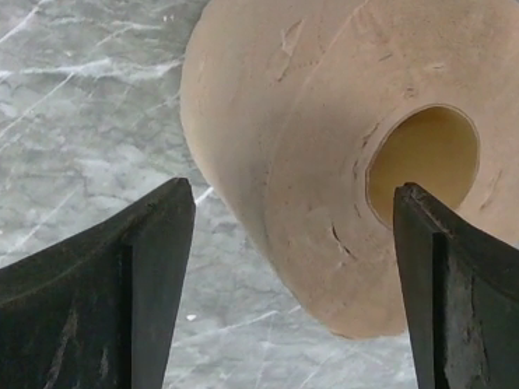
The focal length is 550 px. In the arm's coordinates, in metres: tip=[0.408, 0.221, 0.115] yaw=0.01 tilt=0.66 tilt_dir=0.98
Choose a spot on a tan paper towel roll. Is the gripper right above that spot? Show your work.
Tan paper towel roll: at (332, 115)
Spot straight below the gripper: (302, 186)
Error right in the picture: about 0.007 m
Error up in the picture: about 0.020 m
Picture right, in the arm's axes = (cos(yaw), sin(yaw)) = (cos(0.01), sin(0.01)) = (1.000, 0.010)
Picture up, in the arm's axes = (-sin(yaw), cos(yaw)) = (-0.010, 1.000)
Move = error right * picture right + error up * picture up = 0.007 * (1.000, 0.010) + 0.020 * (-0.010, 1.000) = (0.007, 0.020) m
Target = tip + move = (0.408, 0.221) + (0.007, 0.020) = (0.415, 0.241) m
Length of the move = sqrt(0.007^2 + 0.020^2) = 0.021 m
Lined up (within 0.02 m)? 0.021 >= 0.02, so no
